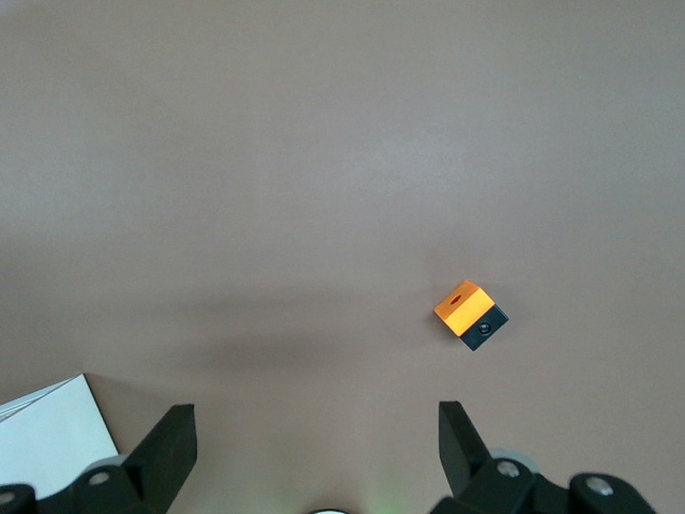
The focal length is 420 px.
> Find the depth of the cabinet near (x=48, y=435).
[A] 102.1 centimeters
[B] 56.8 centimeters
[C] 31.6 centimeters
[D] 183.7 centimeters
B
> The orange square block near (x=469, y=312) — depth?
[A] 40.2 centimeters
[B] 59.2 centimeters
B
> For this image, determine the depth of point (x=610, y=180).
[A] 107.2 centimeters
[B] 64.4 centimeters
B
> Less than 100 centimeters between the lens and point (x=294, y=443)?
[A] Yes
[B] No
A
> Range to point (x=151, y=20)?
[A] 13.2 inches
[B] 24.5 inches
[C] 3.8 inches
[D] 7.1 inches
B
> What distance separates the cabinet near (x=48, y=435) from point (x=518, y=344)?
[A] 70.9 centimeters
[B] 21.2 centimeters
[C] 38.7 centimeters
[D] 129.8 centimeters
A
